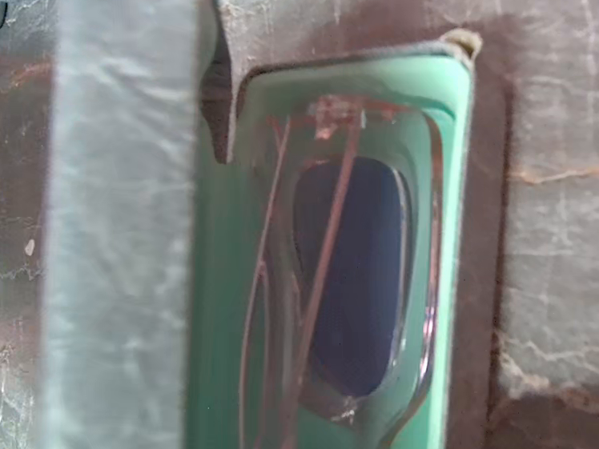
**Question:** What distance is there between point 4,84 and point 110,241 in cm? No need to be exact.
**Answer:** 26 centimeters

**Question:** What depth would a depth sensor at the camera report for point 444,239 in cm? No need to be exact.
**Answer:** 11 centimeters

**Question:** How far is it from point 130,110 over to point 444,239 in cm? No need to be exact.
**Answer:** 6 centimeters

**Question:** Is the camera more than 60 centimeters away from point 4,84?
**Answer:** no

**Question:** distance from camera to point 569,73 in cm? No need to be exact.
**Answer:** 9 centimeters

